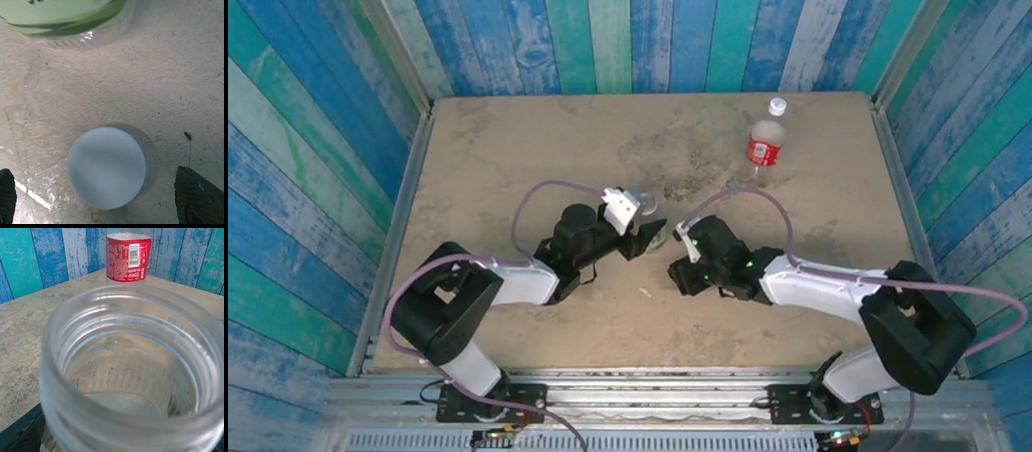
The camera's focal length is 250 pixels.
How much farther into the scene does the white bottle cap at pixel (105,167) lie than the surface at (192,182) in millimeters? 45
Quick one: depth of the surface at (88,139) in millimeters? 130
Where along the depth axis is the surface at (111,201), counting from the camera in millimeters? 124
